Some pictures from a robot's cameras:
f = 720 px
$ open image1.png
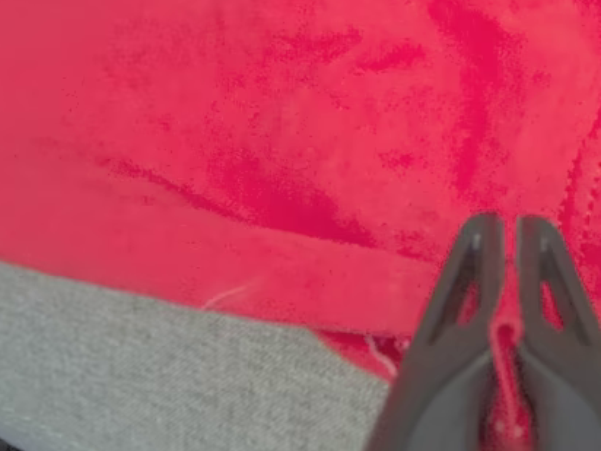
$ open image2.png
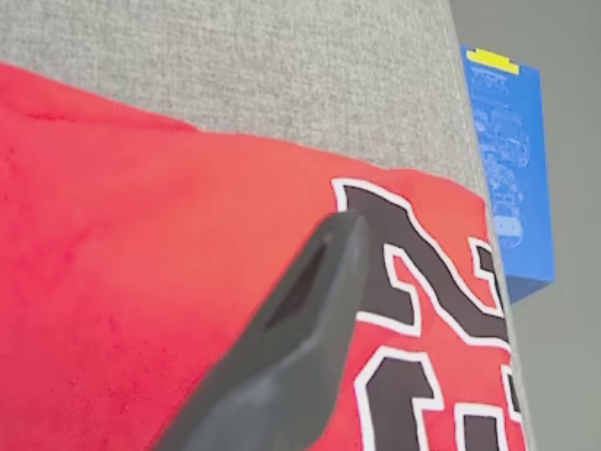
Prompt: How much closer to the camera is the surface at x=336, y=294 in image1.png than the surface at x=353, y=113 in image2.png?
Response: 5.0 in.

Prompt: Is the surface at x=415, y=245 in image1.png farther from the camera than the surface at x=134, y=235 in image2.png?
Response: No.

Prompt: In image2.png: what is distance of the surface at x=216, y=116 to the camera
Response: 9.7 in.

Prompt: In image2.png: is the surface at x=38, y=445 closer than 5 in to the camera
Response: No.

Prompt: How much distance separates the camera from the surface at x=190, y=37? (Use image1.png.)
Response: 6.9 in.

